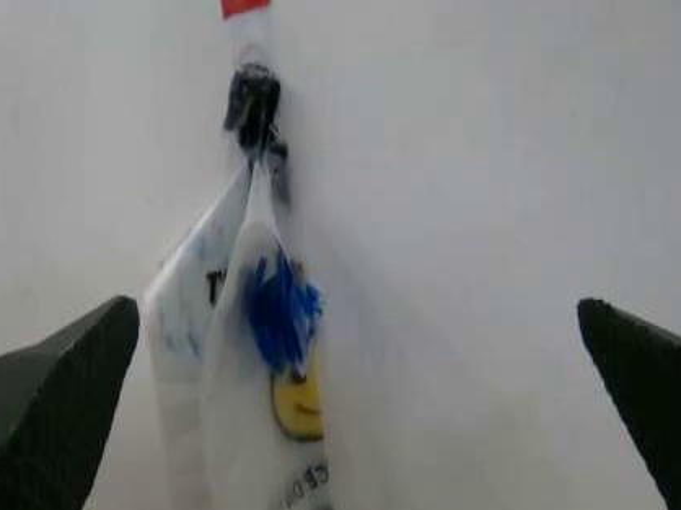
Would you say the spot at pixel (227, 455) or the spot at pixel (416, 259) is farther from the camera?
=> I'd go with the spot at pixel (416, 259).
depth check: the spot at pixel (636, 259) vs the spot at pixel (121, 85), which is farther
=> That's the spot at pixel (121, 85).
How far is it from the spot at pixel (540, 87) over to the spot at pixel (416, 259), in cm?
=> Just about 15.4 centimetres.
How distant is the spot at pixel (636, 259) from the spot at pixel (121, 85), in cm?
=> Estimated: 50.8 centimetres.
